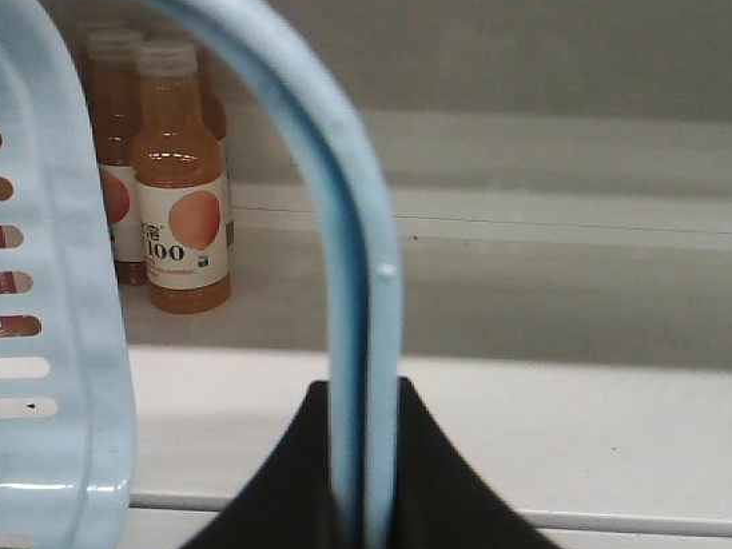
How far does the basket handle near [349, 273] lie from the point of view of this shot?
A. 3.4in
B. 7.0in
A.
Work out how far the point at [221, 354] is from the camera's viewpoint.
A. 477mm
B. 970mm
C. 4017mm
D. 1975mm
A.
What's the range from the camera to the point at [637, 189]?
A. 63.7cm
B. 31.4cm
A.
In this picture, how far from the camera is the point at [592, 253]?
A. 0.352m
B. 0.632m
B.
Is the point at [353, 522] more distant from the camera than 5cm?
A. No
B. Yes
B.
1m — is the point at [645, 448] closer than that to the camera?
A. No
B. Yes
B.
